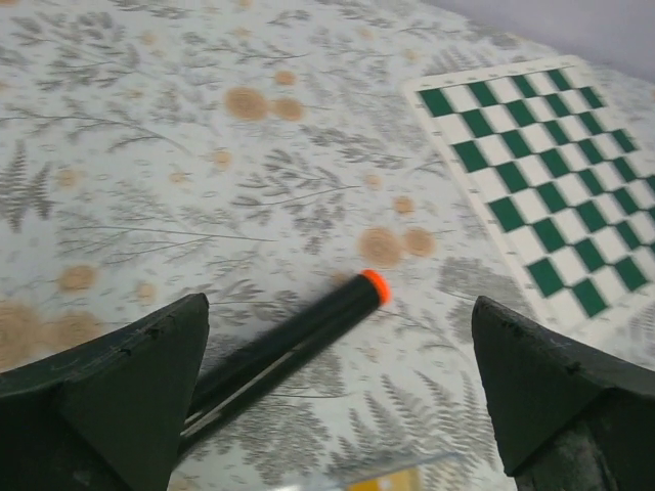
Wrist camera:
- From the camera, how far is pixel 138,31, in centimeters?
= 40.9
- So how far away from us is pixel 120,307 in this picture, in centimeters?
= 30.7
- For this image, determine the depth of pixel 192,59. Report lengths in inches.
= 16.3
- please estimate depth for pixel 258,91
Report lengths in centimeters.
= 42.2
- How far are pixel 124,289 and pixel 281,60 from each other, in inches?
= 10.8
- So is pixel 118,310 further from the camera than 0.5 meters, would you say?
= nope
